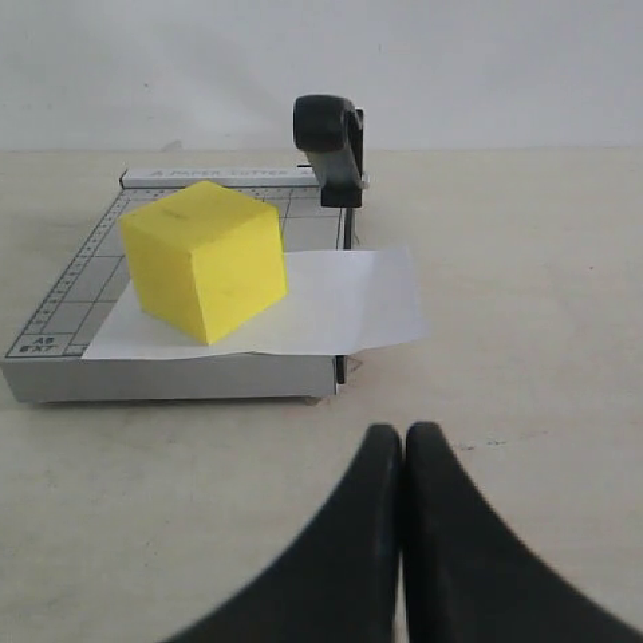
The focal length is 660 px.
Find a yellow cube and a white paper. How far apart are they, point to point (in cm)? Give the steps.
Yellow cube: pixel (202, 247), depth ~ 33.7 cm
White paper: pixel (351, 300), depth ~ 39.9 cm
Gap across the image ~ 7.6 cm
Depth gap = 39.9 - 33.7 = 6.2 cm
Total distance = sqrt(gap across the image**2 + depth gap**2) = sqrt(7.6**2 + 6.2**2) = 9.8 cm
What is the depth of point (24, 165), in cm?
64.0
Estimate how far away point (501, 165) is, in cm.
64.5
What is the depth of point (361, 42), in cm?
61.5
